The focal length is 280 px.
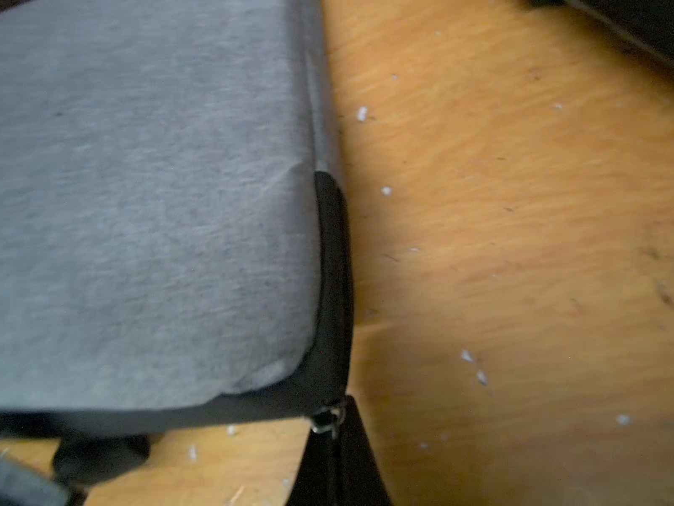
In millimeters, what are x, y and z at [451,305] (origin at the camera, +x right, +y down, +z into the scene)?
(45, 19, 113)

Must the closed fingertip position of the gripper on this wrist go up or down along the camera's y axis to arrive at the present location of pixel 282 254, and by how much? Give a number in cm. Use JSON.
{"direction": "up", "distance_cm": 5.0}

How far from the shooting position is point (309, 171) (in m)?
0.108

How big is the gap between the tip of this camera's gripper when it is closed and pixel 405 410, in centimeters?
3.1

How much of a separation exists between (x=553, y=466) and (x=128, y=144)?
0.181 metres

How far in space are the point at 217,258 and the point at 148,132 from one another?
6.6 centimetres

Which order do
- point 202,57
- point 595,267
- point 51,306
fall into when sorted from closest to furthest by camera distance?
point 51,306 → point 595,267 → point 202,57

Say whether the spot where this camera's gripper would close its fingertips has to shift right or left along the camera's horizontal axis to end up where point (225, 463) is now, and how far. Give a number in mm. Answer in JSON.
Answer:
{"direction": "left", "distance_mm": 45}

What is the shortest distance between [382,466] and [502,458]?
40mm

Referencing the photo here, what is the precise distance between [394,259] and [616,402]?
8.1 cm

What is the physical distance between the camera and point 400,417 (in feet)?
0.351

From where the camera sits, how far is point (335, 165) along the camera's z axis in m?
0.120

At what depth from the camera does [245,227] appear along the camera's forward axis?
0.089 metres

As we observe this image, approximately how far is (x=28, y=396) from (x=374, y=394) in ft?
0.349

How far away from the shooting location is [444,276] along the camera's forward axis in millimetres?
117

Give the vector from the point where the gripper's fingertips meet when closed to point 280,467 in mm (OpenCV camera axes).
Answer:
(-20, 31, 19)

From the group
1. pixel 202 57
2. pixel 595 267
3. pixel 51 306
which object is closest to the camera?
pixel 51 306

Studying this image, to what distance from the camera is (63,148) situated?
4.38 inches

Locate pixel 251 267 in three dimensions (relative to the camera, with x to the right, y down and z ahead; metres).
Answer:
(-0.026, 0.004, 0.083)

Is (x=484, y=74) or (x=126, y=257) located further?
(x=484, y=74)

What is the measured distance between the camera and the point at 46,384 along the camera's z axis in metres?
0.073

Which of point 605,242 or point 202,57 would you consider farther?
point 202,57

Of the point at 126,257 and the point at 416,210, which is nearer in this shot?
the point at 126,257

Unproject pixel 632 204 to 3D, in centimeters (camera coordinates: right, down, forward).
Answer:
(10.5, -1.6, 10.5)

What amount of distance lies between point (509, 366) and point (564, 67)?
120 mm

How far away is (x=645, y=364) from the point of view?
0.304 feet

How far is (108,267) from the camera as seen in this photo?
82mm
